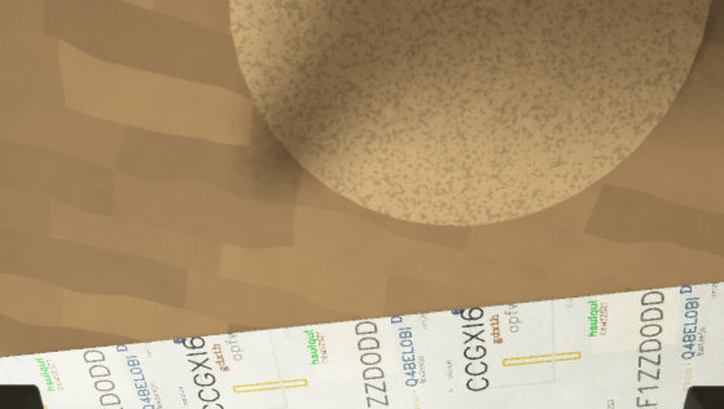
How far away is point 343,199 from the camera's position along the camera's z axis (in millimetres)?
135

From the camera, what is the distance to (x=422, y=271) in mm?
142

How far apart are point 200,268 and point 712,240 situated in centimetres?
11.1

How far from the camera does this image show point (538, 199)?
130 millimetres

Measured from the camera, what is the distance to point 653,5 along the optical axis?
113 mm

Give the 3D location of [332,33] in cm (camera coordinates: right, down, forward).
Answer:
(-0.5, -3.1, 11.6)

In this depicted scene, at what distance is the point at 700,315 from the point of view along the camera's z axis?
146mm

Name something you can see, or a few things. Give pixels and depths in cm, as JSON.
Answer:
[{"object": "coaster", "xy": [468, 27], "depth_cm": 11.5}]

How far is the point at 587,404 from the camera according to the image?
0.157 meters

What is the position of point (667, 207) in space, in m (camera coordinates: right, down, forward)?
(0.064, 0.001, 0.134)

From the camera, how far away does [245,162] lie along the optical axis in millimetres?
131

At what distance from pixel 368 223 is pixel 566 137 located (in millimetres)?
44

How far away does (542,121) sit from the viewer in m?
0.122
